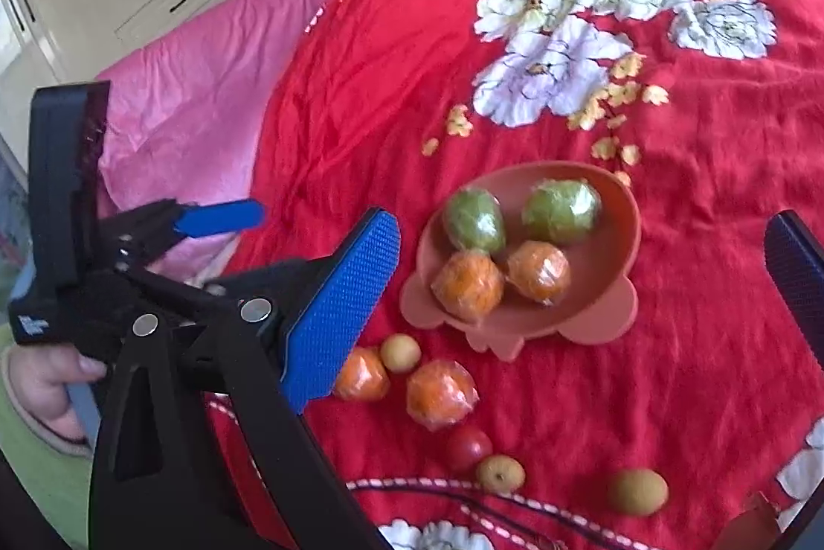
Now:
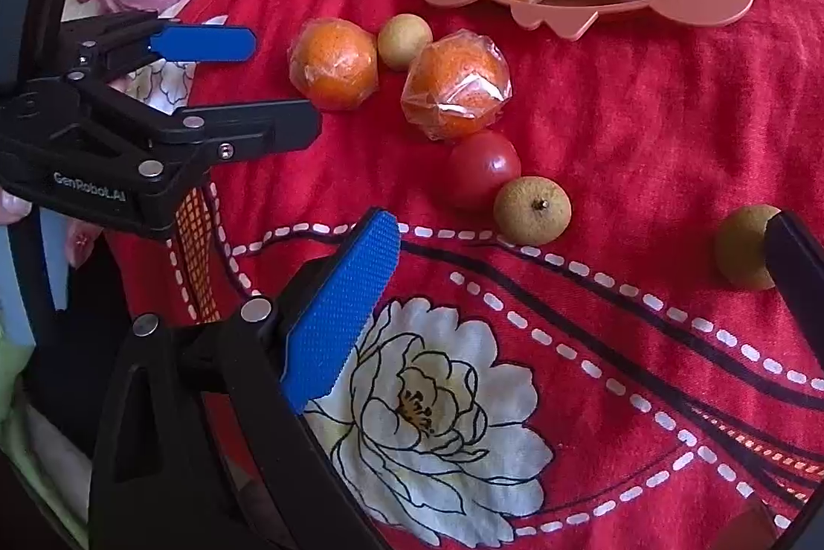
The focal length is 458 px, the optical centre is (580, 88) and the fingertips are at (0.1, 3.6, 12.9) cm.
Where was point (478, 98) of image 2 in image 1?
[455, 409]
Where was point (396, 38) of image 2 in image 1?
[394, 354]
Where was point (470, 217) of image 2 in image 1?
[465, 476]
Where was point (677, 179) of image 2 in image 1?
[588, 448]
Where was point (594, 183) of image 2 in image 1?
[537, 454]
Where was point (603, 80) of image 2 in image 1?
[535, 384]
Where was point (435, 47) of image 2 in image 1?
[420, 380]
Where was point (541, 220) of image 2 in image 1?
[504, 482]
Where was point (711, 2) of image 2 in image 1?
[601, 323]
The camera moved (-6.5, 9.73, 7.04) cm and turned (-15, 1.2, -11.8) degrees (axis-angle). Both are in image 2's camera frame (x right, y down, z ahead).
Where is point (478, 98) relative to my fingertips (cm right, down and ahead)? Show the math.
In image 1: (455, 409)
Lens distortion: too large to triangulate
Depth by eye: about 16.0 cm
Right of the camera = (x - centre x) * depth / focal length = (478 - 580) * 16.0 / 458 = -3.6 cm
Down from the camera = (y - centre y) * depth / focal length = (98 - 88) * 16.0 / 458 = 0.3 cm
Offset = (right, down, depth) - fingertips = (-3.6, 0.3, 16.0) - (0.1, 3.6, 12.9) = (-3.7, -3.3, 3.1) cm
Between the fingers? no
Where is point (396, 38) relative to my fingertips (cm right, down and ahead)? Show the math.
In image 1: (394, 354)
Lens distortion: too large to triangulate
Depth by eye: about 19.2 cm
Right of the camera: about -8.2 cm
Down from the camera: about -2.2 cm
Offset = (right, down, depth) - fingertips = (-8.2, -2.2, 19.2) - (0.1, 3.6, 12.9) = (-8.3, -5.8, 6.3) cm
Between the fingers? no
